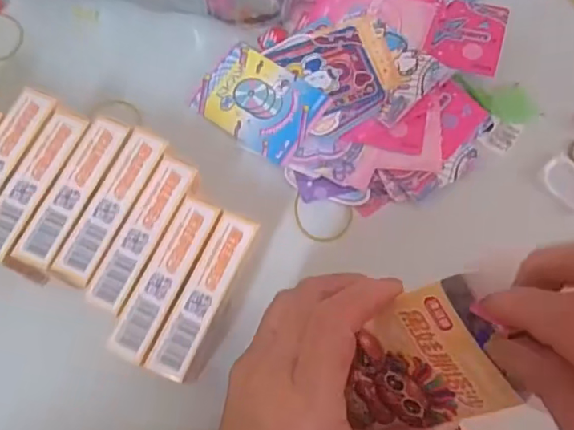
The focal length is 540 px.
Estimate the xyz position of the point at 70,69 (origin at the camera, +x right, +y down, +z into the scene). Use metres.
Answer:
(-0.155, -0.104, 0.390)

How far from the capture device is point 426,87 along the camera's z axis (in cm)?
37.8

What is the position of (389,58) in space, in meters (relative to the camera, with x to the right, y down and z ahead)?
(0.073, -0.111, 0.385)

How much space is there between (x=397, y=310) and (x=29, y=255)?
18.7 centimetres

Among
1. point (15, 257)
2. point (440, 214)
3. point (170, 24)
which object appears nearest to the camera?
point (15, 257)

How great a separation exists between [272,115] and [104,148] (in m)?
0.123

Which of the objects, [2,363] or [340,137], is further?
[2,363]

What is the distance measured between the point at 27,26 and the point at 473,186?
0.341 meters

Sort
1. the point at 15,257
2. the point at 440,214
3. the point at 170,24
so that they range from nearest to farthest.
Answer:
the point at 15,257, the point at 440,214, the point at 170,24

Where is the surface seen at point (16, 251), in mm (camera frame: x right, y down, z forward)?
(-139, 19, 280)

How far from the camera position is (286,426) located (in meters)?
0.216

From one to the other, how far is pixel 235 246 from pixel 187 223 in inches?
1.13

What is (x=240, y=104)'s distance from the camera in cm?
37.9

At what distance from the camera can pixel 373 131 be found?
37.2cm

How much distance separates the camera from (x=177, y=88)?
38.9 cm

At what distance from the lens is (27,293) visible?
43.4cm

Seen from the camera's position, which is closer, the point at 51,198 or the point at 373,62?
the point at 51,198

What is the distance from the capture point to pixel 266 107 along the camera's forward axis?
0.377 m

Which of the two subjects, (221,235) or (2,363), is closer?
(221,235)

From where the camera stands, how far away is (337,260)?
352mm

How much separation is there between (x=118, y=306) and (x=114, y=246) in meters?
0.031

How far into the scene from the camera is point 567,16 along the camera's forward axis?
41.9 centimetres

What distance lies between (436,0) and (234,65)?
15.7cm
